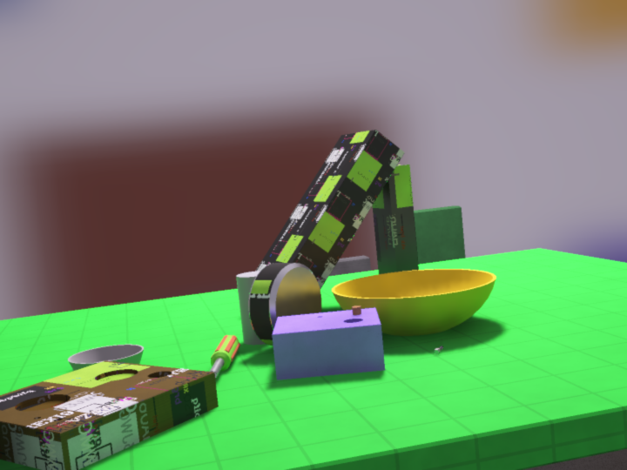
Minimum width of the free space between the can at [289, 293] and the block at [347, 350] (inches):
0.4
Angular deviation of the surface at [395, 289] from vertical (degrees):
34
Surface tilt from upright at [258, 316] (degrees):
4
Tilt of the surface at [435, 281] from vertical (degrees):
28
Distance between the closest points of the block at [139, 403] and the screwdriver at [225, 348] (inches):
1.3
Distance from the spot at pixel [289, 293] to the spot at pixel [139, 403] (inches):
10.0
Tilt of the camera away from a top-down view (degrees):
85
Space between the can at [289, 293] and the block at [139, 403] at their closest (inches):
5.6
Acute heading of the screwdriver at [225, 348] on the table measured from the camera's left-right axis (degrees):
88
